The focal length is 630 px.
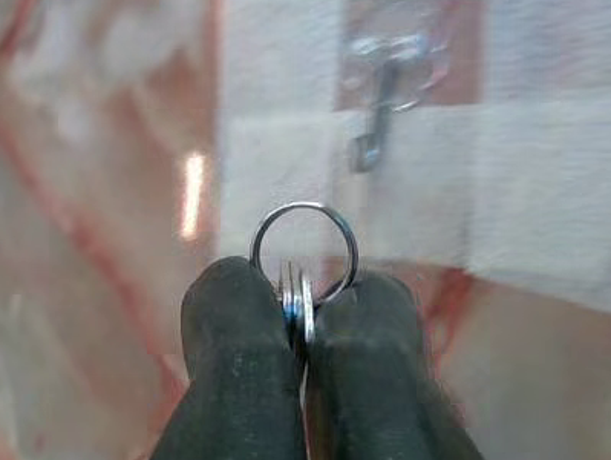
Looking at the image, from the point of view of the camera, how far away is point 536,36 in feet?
0.409

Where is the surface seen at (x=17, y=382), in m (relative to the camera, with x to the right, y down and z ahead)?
(-0.113, 0.059, 0.226)

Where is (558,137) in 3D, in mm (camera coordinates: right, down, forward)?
(48, -18, 125)

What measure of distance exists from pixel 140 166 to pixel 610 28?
0.395ft

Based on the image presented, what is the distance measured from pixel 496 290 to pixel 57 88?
0.469ft

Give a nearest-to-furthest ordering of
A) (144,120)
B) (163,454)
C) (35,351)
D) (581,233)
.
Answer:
(163,454) → (581,233) → (144,120) → (35,351)

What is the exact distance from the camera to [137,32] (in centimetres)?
17.1

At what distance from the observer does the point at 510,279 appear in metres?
0.133

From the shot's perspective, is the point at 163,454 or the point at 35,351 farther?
the point at 35,351

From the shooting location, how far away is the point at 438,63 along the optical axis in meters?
0.133

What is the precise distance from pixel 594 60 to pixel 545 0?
1.5cm

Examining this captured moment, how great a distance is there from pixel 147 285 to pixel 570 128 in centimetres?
12.2

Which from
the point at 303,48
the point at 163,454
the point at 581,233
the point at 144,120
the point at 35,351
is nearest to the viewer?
the point at 163,454

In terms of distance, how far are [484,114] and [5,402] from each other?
0.209m

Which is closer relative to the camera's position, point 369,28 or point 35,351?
point 369,28

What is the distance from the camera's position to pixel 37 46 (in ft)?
0.630

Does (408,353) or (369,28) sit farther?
(369,28)

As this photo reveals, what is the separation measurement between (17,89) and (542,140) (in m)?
0.162

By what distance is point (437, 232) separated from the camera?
13.8 cm

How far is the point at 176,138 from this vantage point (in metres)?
0.170

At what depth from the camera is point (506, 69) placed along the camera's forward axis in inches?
5.03

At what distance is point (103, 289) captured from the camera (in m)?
0.194

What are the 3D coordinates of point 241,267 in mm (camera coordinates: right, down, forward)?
(-12, 7, 109)
